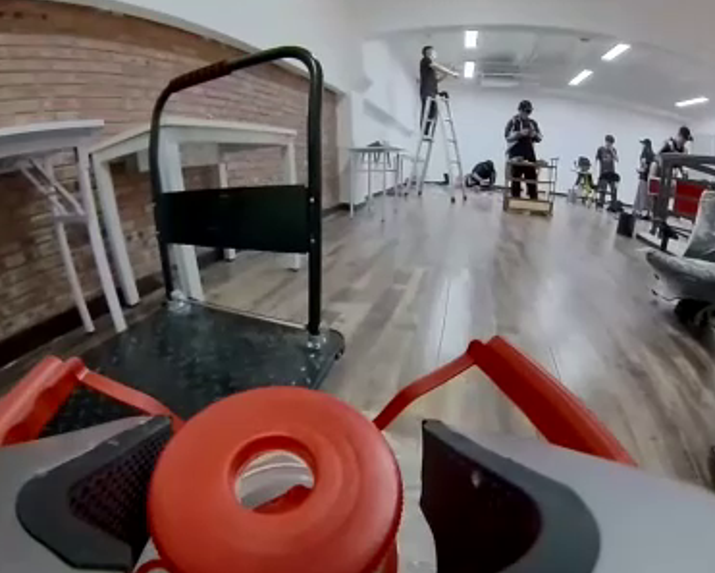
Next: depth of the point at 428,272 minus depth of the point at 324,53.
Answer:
-0.71 m.
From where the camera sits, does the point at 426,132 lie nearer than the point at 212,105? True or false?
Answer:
False.
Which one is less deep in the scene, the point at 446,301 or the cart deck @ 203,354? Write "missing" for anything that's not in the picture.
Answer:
The cart deck @ 203,354.
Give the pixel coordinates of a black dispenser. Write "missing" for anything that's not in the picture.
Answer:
missing
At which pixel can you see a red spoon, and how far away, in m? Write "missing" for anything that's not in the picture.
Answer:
missing
